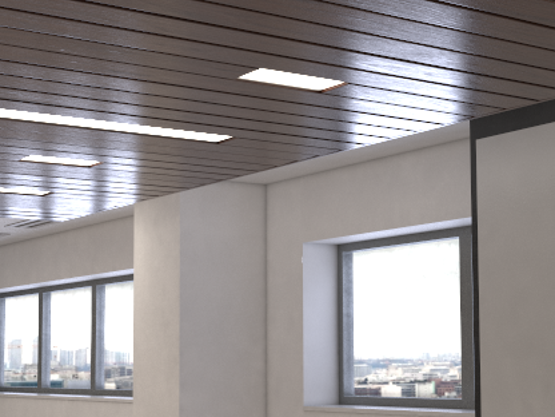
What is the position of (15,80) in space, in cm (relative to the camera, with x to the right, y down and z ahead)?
(-105, -51, 497)

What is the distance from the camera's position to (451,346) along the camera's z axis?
928 centimetres

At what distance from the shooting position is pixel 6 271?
1663 centimetres

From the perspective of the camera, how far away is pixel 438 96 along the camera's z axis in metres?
5.17

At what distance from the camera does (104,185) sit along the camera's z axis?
309 inches

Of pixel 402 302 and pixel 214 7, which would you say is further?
pixel 402 302

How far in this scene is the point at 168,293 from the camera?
1060 centimetres

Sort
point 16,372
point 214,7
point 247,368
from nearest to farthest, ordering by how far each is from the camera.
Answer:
point 214,7, point 247,368, point 16,372

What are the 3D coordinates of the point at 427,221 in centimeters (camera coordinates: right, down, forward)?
(114, 10, 897)

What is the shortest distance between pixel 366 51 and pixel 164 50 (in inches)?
29.1

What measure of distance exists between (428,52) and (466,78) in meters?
0.44

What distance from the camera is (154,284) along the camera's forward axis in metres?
10.9

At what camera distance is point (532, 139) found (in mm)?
7151

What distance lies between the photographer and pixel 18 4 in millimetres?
3924

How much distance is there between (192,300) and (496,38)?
21.7ft

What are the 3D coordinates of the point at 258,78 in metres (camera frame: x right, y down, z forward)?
(-0.07, -0.53, 4.91)

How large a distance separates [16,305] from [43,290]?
114 centimetres

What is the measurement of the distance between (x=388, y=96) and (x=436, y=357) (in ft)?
15.2

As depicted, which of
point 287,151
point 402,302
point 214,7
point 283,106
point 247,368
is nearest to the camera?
point 214,7

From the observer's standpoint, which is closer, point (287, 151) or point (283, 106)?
point (283, 106)

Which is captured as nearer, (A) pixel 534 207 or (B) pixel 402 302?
(A) pixel 534 207

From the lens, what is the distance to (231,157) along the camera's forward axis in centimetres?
677

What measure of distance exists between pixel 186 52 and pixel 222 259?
629cm
